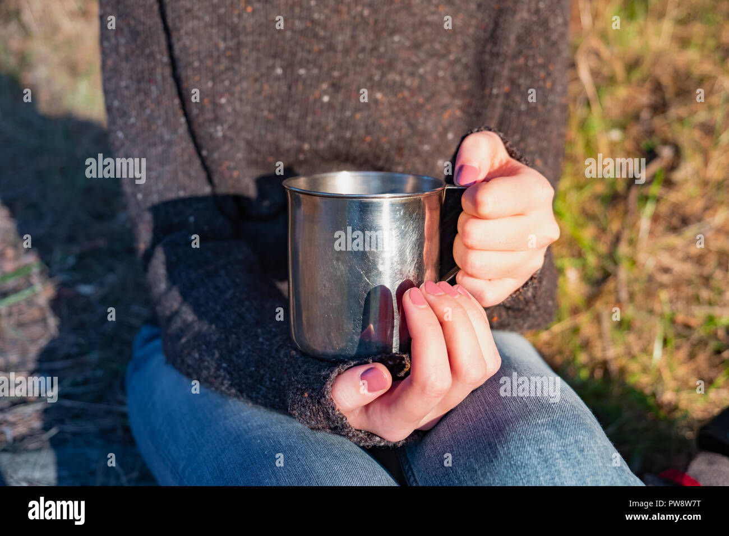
distance from camera to the stainless steel mug?
=> Around 0.390 m.
0.06 m wide hole, the stainless steel mug pass or not
Yes or no?
=> No.
If I drew a straight line from the stainless steel mug near (362, 256) to the blue jeans near (323, 457), how long would it be?
=> Around 0.118 m.
